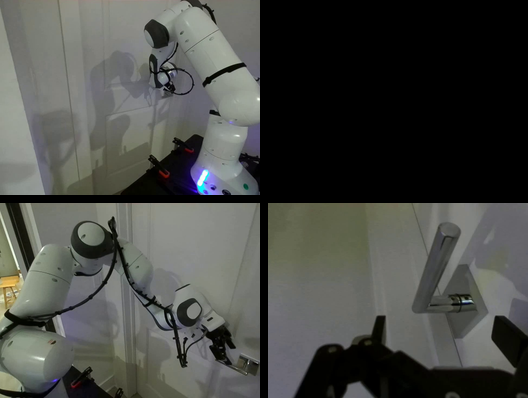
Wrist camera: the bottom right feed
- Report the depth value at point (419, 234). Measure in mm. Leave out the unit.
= 387
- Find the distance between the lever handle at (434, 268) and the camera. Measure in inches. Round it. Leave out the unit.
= 7
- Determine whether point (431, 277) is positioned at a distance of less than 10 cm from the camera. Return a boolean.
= false
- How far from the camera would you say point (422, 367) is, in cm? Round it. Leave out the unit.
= 9
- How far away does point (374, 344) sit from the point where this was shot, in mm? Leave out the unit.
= 113
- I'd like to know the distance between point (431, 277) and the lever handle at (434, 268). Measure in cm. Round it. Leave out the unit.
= 1
